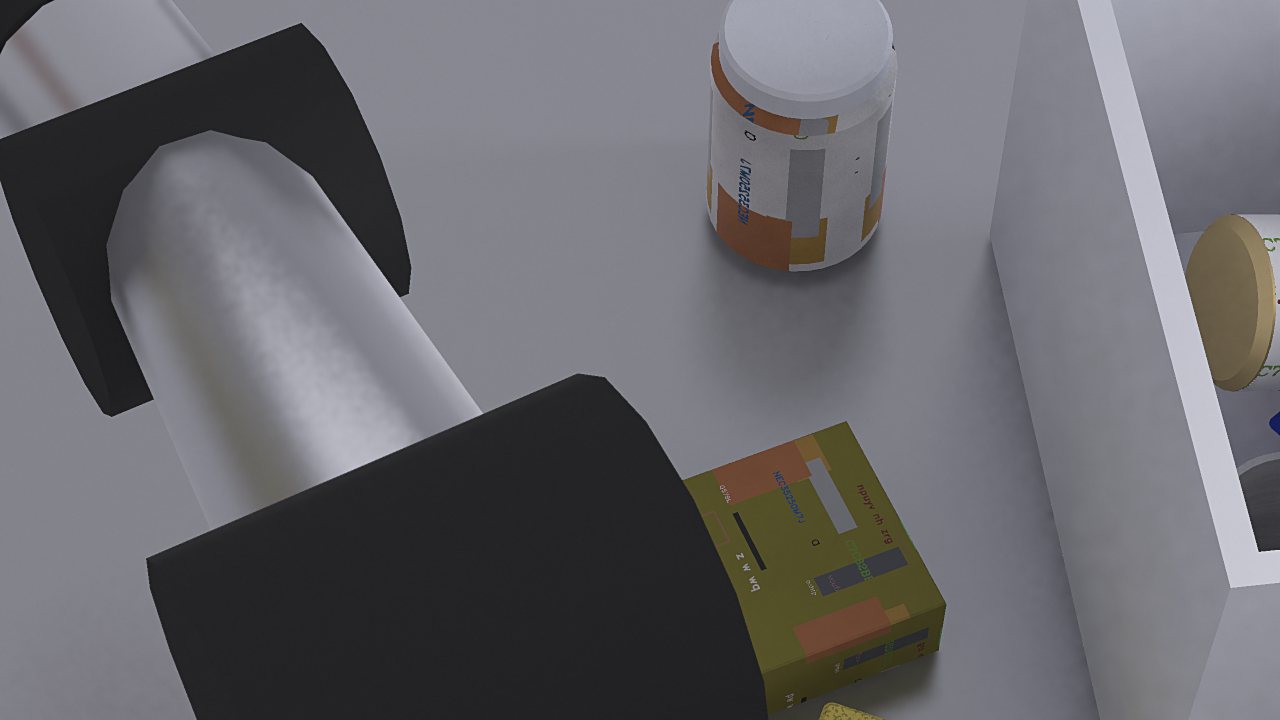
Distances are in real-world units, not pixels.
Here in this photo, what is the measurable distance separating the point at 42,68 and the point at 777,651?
1.350 feet

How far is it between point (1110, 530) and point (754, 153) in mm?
220

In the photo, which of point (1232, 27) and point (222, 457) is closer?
point (222, 457)

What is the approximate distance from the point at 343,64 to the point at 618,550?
0.840m

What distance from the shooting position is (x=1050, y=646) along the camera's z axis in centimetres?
121.4

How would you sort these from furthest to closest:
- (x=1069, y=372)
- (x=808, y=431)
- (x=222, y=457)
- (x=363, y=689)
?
(x=808, y=431) > (x=1069, y=372) > (x=222, y=457) > (x=363, y=689)

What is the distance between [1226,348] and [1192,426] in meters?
0.153

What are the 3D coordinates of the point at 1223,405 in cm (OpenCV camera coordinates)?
(23.9, 1.9, 127.3)

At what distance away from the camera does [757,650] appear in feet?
3.837

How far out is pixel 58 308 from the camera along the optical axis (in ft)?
2.892

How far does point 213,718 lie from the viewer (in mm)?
588

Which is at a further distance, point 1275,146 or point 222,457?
point 1275,146

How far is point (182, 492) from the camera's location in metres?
1.253

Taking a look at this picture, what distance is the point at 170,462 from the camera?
4.136 ft

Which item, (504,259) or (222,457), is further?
(504,259)

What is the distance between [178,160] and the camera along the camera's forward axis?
0.826 metres

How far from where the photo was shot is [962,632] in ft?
3.994

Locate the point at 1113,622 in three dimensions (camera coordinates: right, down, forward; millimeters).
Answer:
(176, 97, 1155)

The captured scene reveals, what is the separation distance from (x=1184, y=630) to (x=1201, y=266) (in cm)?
18.3

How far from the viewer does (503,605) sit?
556 mm

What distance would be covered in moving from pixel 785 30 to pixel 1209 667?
1.116 ft

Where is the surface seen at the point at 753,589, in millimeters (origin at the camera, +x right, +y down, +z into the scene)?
(43, 87, 1184)

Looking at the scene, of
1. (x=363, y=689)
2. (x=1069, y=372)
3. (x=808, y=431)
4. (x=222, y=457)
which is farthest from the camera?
(x=808, y=431)
